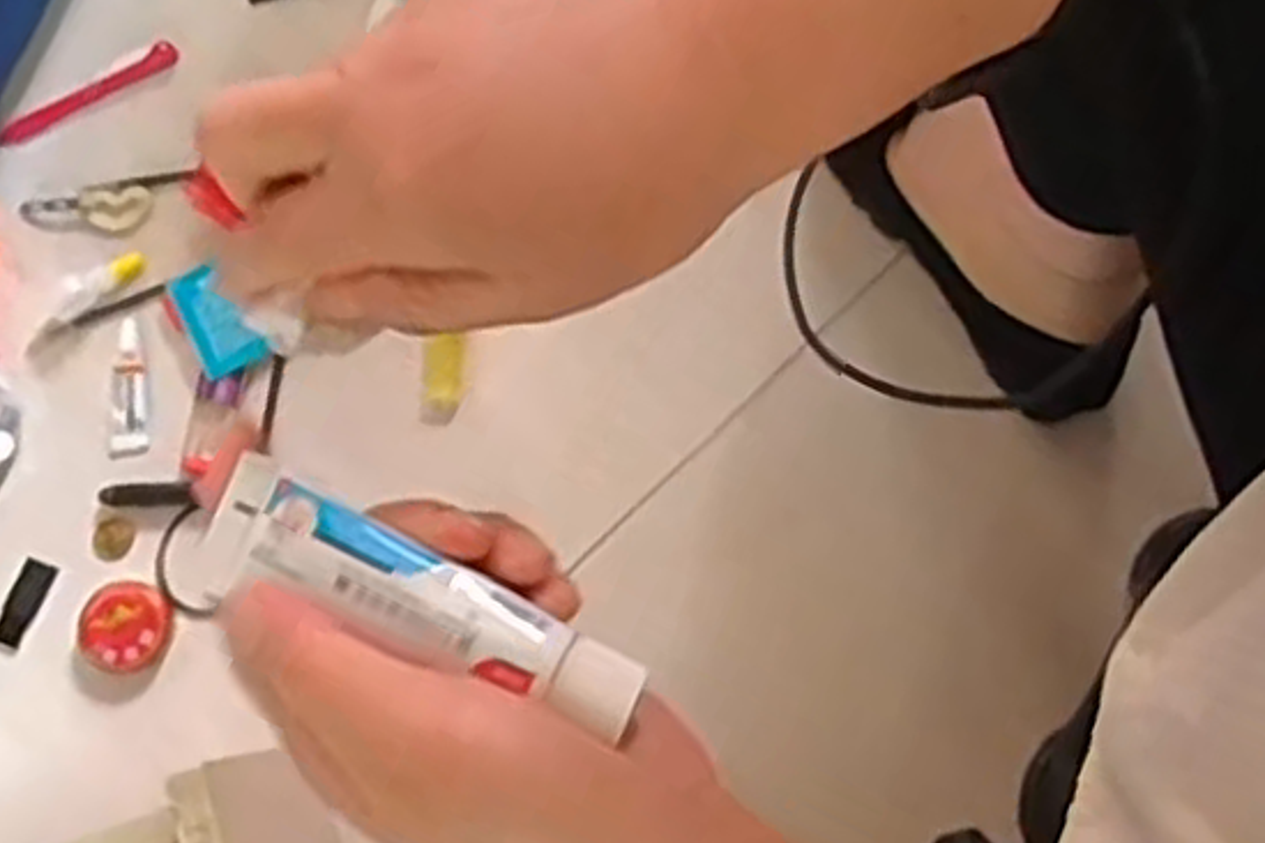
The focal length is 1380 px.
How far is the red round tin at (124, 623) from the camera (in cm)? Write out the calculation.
Opposite edges: (76, 629), (174, 628)
Real size ≈ 4.9 cm
Apparent size = √((174 − 76)² + (629 − 628)²) = 98 px
Distance = focal length × real size ÷ apparent size = 1380 × 4.9 ÷ 98 = 69.0 cm
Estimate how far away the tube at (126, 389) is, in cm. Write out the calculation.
Opposite edges: (127, 319), (127, 458)
Real size ≈ 7.3 cm
Apparent size = 458 − 319 = 139 px
Distance = focal length × real size ÷ apparent size = 1380 × 7.3 ÷ 139 = 72.5 cm
